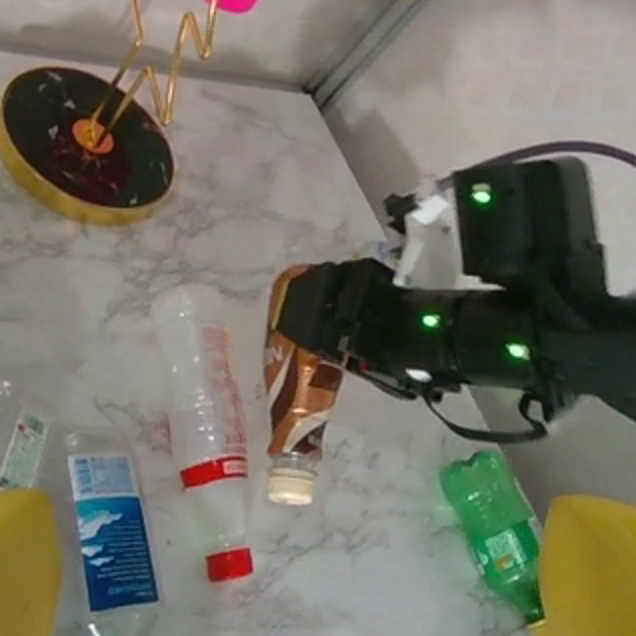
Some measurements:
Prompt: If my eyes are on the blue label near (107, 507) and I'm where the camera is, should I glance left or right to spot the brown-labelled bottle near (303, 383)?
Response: right

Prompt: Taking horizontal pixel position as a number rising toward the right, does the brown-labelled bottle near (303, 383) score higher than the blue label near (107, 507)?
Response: yes

